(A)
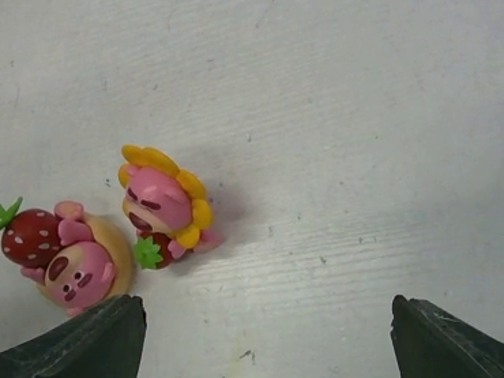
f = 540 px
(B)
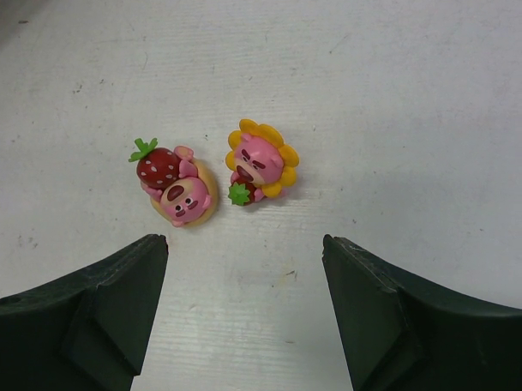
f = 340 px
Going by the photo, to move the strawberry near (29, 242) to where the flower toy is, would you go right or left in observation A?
Right
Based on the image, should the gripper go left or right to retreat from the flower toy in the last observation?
Left
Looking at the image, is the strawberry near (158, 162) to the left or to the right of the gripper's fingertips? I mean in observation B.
Left
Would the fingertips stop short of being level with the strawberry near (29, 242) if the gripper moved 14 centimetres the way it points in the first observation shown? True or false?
False
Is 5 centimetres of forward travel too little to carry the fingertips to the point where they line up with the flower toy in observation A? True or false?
True
